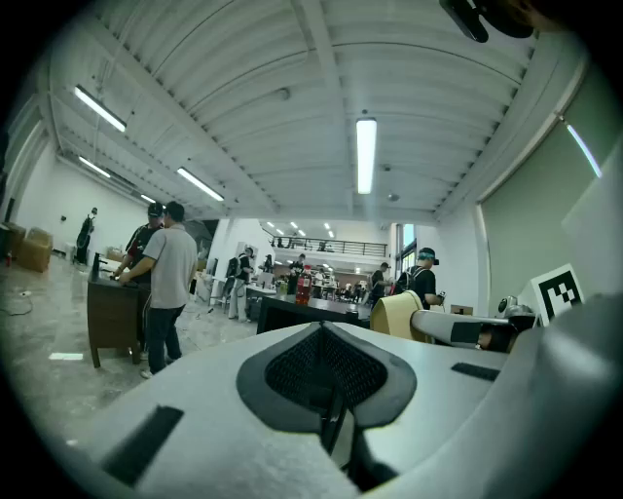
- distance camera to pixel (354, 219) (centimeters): 306.4
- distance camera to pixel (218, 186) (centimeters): 286.0
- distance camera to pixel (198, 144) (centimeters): 154.4
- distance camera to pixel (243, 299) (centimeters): 286.7
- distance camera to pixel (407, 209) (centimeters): 279.5
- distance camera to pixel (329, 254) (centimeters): 441.4
